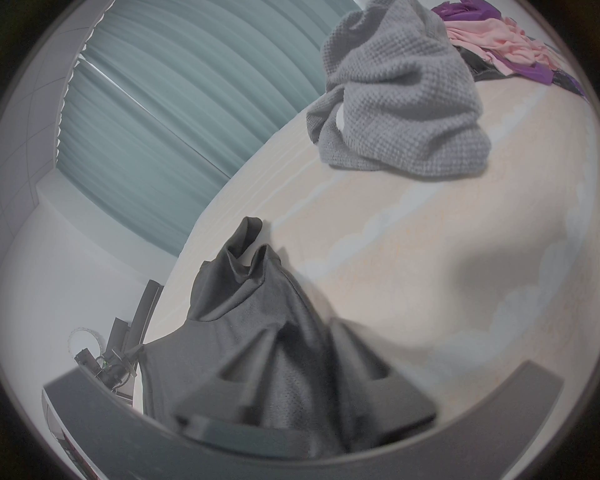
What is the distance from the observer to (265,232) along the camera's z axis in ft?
0.578

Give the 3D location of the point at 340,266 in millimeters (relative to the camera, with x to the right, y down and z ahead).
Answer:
(23, 15, 90)

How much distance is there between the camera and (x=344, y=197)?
0.119 metres

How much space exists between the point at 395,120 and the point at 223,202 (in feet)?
1.939

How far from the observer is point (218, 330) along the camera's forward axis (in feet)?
0.500

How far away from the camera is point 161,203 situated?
1403 mm

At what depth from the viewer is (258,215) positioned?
0.218 meters

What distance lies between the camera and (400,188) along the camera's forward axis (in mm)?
88

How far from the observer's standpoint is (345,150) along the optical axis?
0.120 meters

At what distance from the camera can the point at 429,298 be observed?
0.052 m

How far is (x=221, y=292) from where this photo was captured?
0.176 meters

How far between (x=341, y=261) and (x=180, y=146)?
1.614 meters

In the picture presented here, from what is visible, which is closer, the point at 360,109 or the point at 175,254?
the point at 360,109

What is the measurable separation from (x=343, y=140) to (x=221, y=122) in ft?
4.447

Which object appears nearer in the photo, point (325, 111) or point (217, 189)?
point (325, 111)

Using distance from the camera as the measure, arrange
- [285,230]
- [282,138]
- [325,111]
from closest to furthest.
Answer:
[285,230], [325,111], [282,138]

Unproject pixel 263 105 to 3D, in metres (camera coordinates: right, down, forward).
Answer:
(-0.264, -0.974, 0.943)

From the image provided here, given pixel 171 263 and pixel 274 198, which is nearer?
pixel 274 198

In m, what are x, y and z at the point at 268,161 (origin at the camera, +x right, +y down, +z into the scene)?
(-0.083, -0.210, 0.402)

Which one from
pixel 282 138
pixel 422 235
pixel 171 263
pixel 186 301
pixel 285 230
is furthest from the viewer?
pixel 171 263

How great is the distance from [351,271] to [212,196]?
1.664 metres

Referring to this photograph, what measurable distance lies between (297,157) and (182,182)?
5.152 ft

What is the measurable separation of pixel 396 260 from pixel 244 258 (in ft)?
0.557
